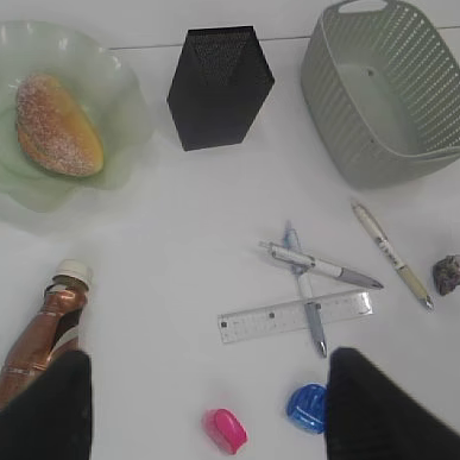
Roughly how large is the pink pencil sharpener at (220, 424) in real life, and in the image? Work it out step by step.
Real size ≈ 3.8 cm
Edges: (209, 411), (239, 446)
Size in the image = sqrt((239 - 209)^2 + (446 - 411)^2) = 46 px
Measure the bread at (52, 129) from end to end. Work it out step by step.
Real size ≈ 10.6 cm
Edges: (19, 86), (87, 175)
Size in the image = sqrt((87 - 19)^2 + (175 - 86)^2) = 112 px
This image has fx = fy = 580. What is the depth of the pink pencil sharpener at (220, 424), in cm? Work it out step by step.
Depth = focal length * real size / size in the image = 580 * 3.8 / 46 = 47.9 cm
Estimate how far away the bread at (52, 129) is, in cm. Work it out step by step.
Depth = focal length * real size / size in the image = 580 * 10.6 / 112 = 54.9 cm
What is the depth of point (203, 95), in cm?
56.1
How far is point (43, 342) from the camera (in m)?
0.470
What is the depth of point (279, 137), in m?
0.687
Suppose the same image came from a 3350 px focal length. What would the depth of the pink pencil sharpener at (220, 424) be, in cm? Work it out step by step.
Depth = focal length * real size / size in the image = 3350 * 3.8 / 46 = 276.7 cm
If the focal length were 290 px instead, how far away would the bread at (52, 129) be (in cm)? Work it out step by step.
Depth = focal length * real size / size in the image = 290 * 10.6 / 112 = 27.4 cm
